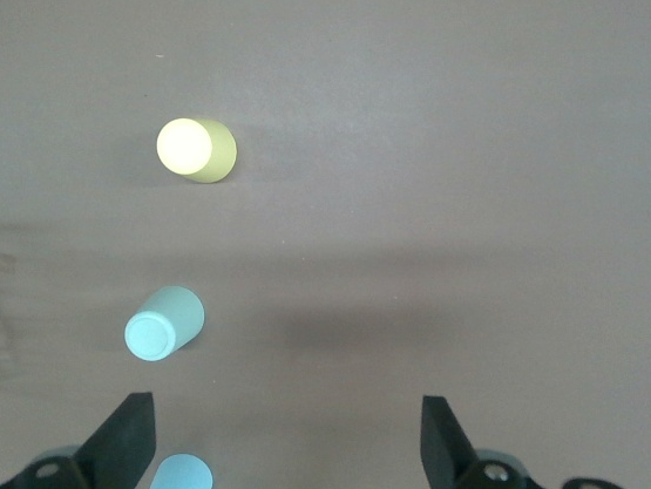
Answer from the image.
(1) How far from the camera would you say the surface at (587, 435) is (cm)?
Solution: It's 58.2 cm away.
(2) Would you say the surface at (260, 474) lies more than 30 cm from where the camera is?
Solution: yep
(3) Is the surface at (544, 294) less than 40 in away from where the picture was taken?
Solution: yep
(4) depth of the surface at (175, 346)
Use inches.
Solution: I'd say 19.6 in.
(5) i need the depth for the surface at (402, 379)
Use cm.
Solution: About 57.5 cm.
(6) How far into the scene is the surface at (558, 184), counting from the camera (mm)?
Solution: Approximately 539 mm.
